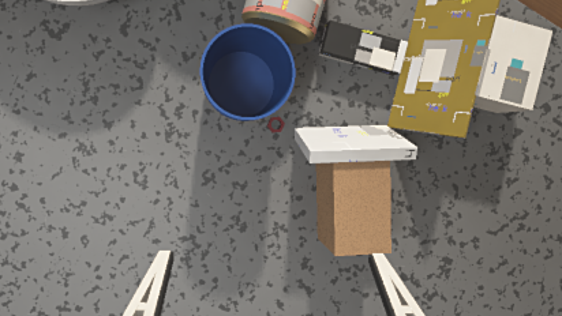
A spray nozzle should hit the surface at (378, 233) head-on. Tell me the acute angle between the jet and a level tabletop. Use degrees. 90
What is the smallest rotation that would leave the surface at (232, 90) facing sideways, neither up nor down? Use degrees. 90
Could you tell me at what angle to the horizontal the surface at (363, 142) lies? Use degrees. 72
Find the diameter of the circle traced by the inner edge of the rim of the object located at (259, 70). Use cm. 7.7
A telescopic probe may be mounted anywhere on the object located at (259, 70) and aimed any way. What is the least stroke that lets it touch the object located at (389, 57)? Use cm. 5.1
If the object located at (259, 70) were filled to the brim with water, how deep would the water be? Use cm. 9.1
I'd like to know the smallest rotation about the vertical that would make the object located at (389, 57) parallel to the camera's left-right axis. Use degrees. 14
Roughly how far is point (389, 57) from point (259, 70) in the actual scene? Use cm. 13.6
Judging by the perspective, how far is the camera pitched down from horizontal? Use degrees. 81
